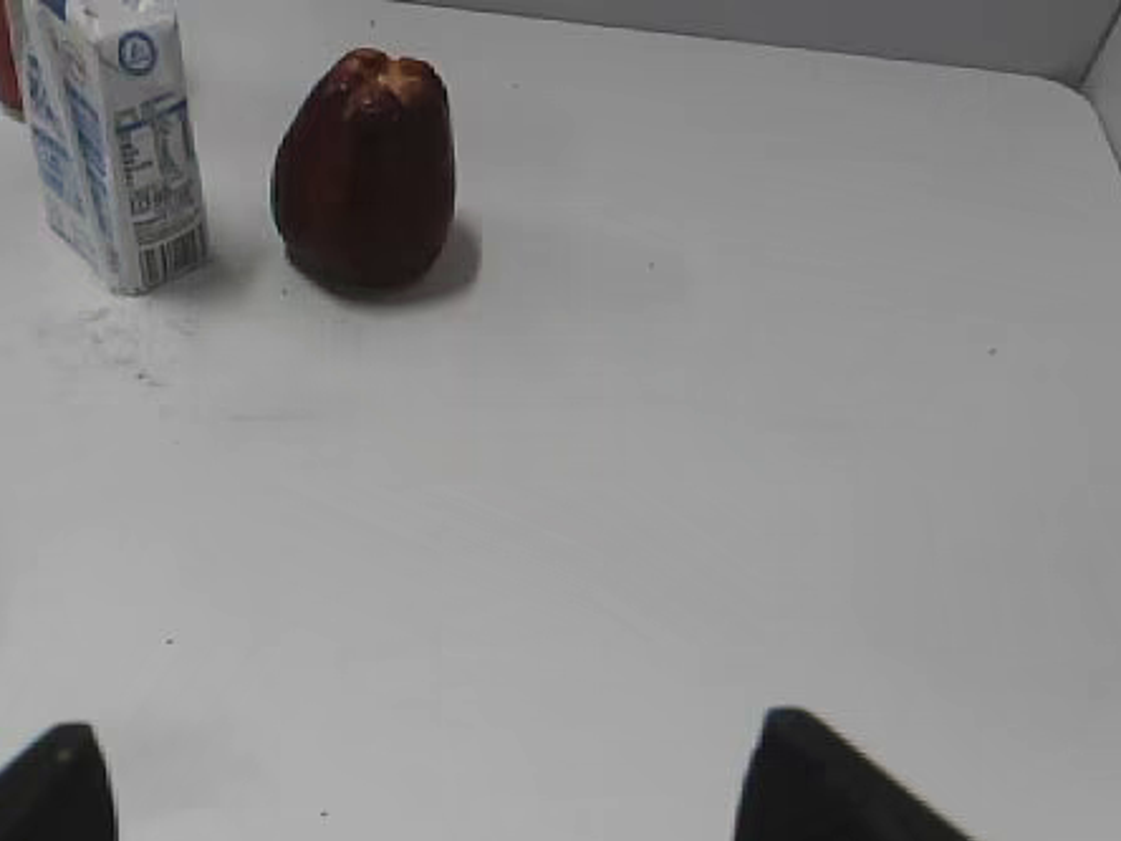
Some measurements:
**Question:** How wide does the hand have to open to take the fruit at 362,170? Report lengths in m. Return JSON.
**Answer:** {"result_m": 0.07}

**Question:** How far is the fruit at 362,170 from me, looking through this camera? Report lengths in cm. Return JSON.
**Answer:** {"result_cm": 46}

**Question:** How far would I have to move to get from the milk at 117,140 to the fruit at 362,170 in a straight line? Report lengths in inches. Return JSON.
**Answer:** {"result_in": 3}

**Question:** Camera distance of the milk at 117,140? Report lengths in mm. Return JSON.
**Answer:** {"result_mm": 450}

